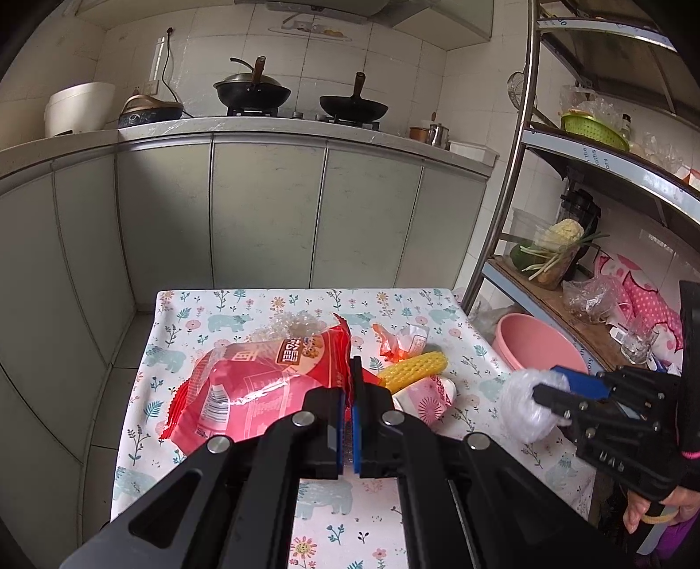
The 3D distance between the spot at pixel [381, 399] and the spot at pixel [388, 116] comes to 1637 mm.
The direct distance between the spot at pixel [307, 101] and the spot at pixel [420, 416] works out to 1491 mm.
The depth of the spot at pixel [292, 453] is 61 mm.
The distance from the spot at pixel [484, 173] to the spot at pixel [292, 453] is 1331 mm.
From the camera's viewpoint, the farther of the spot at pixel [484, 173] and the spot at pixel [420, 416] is the spot at pixel [484, 173].
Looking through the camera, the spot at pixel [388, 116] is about 1359 mm away.
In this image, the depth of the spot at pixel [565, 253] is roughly 529 mm.
